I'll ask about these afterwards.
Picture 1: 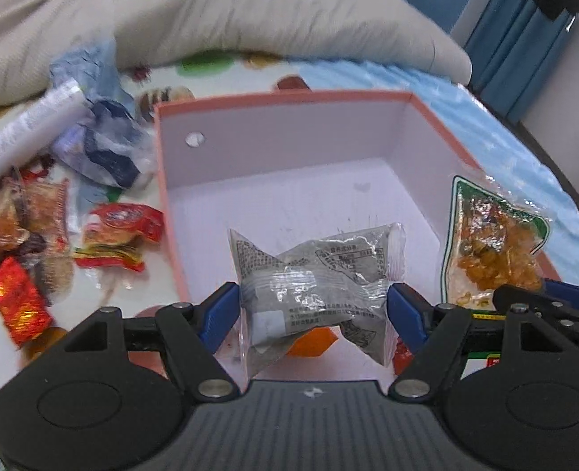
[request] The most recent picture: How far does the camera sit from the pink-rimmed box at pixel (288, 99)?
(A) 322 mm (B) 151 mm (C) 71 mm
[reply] A
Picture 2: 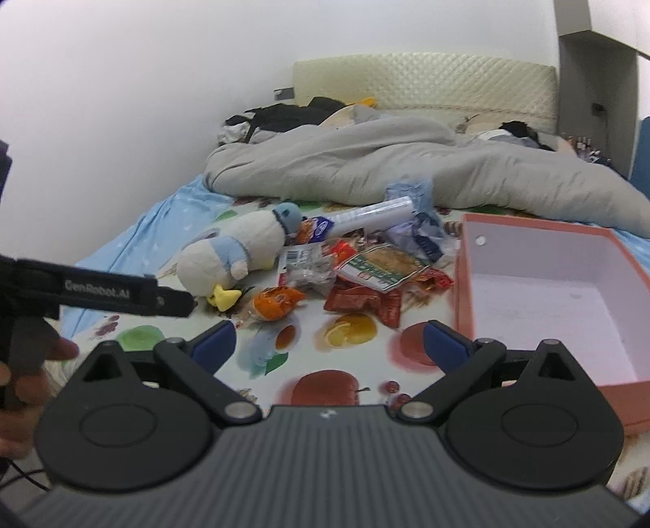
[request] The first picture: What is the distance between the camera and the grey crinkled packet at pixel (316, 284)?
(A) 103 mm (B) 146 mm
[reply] B
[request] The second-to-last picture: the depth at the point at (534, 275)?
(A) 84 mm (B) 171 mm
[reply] B
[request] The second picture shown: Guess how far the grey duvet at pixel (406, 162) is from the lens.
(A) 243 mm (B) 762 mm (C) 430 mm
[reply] B
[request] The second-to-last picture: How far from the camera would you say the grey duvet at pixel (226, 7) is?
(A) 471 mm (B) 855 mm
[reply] A
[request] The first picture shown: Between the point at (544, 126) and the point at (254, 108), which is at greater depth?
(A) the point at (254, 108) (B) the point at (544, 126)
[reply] B
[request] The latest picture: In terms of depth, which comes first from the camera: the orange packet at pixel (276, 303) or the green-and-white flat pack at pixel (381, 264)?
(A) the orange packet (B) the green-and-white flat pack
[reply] A
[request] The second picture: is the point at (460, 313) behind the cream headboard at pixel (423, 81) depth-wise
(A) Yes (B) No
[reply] B
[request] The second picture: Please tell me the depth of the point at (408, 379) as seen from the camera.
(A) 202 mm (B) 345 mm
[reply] B
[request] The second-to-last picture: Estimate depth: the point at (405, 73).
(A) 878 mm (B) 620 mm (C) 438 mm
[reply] B
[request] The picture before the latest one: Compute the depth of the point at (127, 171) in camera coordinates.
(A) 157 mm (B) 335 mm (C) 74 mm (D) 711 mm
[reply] B
